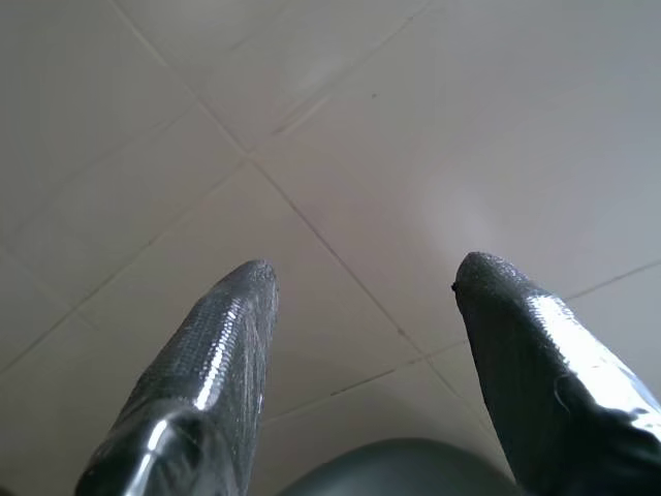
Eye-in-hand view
the surface at (290, 76) depth estimate:
0.232 m
the surface at (374, 274) depth estimate:
0.286 m
the surface at (412, 175) depth estimate:
0.247 m
the surface at (60, 342) depth estimate:
0.384 m
the surface at (421, 327) depth estimate:
0.300 m
the surface at (164, 213) depth estimate:
0.291 m
the surface at (182, 249) z-depth:
0.303 m
